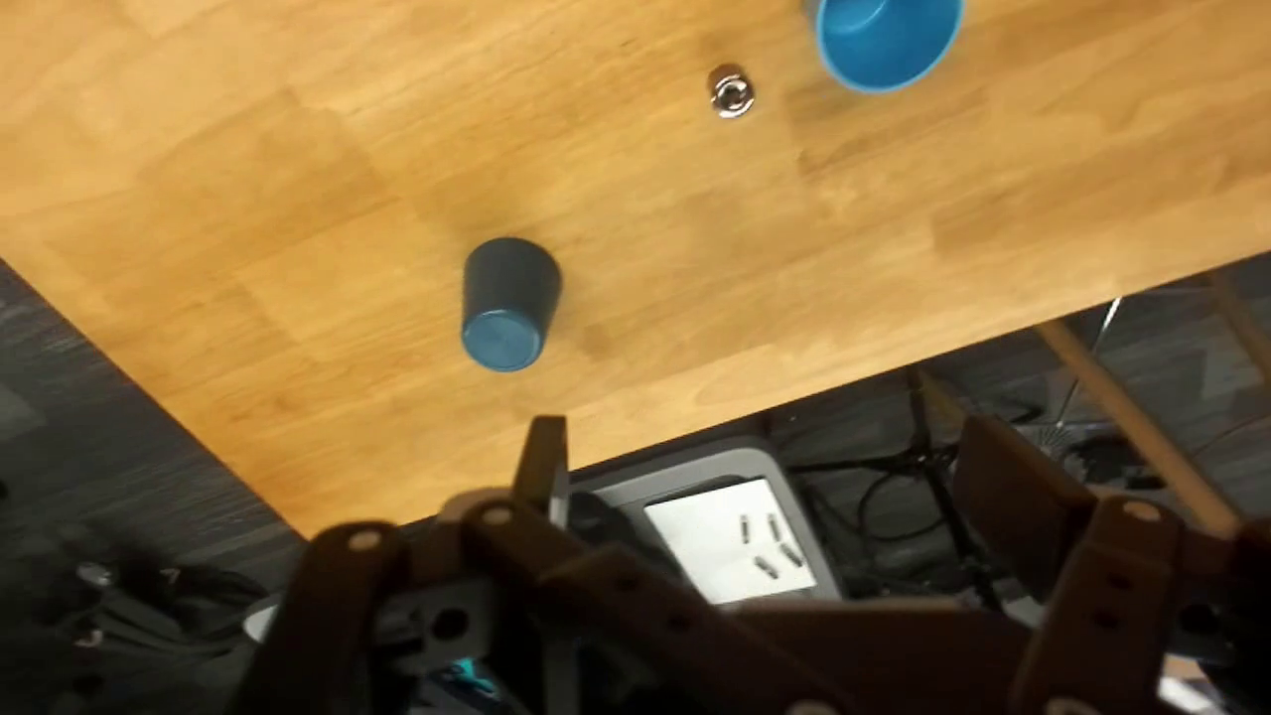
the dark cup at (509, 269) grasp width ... 6.5 cm.
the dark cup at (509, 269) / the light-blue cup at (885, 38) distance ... 28.4 cm.
